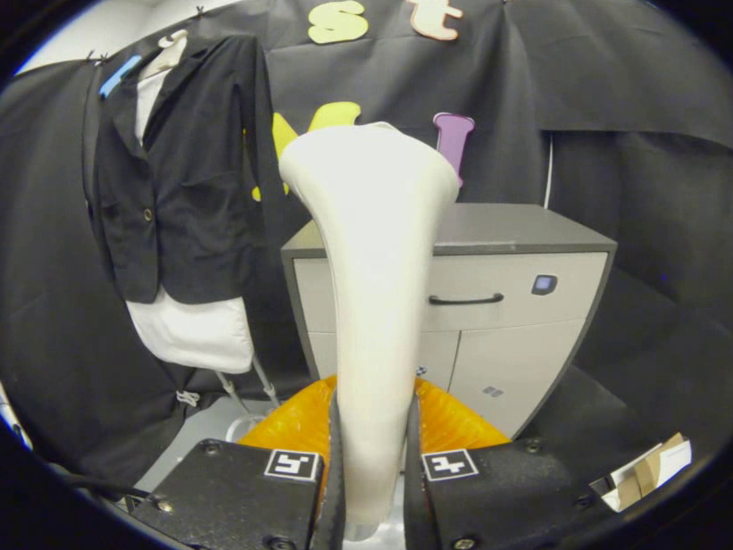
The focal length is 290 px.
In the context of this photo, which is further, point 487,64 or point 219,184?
point 487,64

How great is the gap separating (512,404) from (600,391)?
42.2cm

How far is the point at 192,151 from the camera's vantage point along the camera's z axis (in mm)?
389

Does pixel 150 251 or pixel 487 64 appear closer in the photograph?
pixel 150 251

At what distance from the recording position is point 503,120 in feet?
2.44

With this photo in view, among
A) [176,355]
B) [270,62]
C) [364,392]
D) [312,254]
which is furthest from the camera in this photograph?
[270,62]

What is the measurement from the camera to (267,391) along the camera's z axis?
75.6 centimetres

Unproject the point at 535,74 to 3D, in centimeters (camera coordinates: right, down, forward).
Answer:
(54.6, -74.8, 57.7)

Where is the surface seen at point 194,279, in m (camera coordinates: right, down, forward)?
(-0.316, 0.012, 0.460)

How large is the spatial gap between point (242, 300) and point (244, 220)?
16.4 cm

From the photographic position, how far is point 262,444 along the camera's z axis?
0.08 meters

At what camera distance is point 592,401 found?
636 mm

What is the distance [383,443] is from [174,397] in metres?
1.71

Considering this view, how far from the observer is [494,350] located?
471 mm

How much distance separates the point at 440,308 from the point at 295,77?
2.793ft

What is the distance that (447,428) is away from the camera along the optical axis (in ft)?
0.29

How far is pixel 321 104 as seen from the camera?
712mm

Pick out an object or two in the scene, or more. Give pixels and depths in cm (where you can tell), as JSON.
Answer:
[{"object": "white garment steamer", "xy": [370, 294]}, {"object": "black jacket", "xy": [183, 178], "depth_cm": 40.3}, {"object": "grey cabinet", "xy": [513, 294], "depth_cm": 41.2}]
